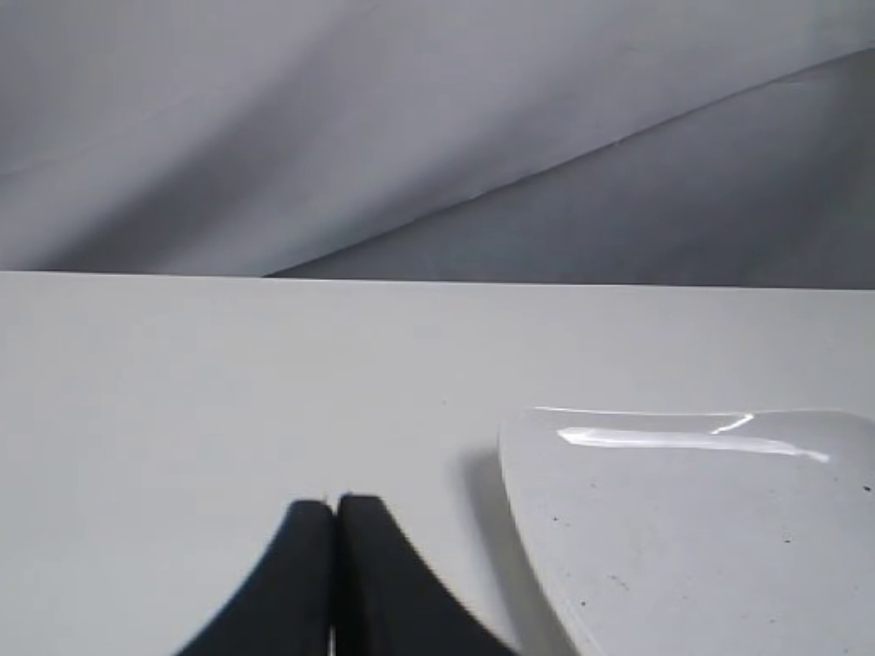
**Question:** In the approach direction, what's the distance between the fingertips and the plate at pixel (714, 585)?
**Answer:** 224 millimeters

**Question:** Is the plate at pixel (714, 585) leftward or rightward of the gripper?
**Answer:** Right

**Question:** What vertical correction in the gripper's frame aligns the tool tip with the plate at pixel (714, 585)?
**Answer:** Down: 155 millimeters

